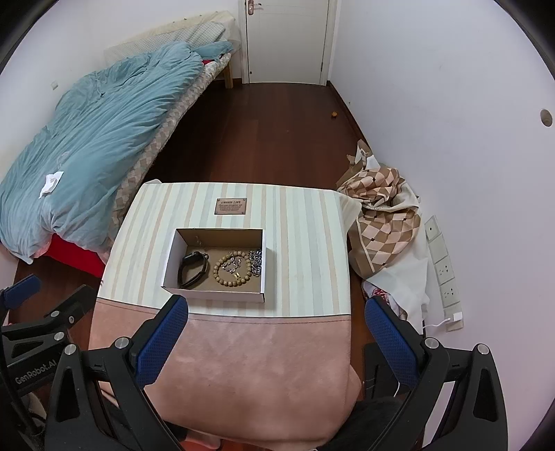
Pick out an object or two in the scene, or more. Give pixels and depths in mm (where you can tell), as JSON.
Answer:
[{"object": "blue duvet", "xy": [86, 132]}, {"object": "small plaque", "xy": [231, 206], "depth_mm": 500}, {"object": "small open cardboard box", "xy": [170, 260], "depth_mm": 359}, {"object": "silver chain", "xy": [255, 261]}, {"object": "black wristband", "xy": [191, 269], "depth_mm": 417}, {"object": "tan bead bracelet", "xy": [218, 269]}]

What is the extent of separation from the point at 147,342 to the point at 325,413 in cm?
37.7

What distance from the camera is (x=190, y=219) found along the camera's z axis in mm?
481

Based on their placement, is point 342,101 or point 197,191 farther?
point 342,101

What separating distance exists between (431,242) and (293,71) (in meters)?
2.165

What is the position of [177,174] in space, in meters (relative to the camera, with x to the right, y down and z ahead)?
(-0.608, -0.377, 1.180)

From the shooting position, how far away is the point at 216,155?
126.3 cm

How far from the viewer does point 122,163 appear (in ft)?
1.632

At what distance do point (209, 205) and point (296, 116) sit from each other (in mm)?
1404

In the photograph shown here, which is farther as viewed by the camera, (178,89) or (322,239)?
(178,89)

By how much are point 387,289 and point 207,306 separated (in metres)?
0.599

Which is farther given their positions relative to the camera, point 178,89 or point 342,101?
point 342,101

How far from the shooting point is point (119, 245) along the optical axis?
0.440 m

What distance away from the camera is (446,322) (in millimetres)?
544

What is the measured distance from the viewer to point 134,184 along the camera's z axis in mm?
592

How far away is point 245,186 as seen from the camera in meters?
0.531

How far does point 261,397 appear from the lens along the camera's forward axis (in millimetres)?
298

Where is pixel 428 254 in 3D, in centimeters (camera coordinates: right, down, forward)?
(61.3, 7.3, 69.8)
